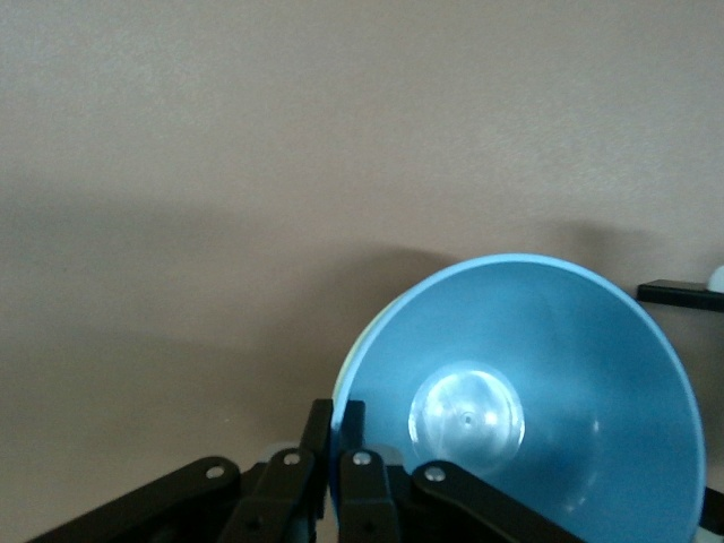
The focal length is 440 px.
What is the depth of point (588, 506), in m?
0.17
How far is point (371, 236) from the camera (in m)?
0.21
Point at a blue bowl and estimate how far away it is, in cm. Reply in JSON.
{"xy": [514, 368], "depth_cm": 19.2}
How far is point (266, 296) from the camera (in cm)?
21.9
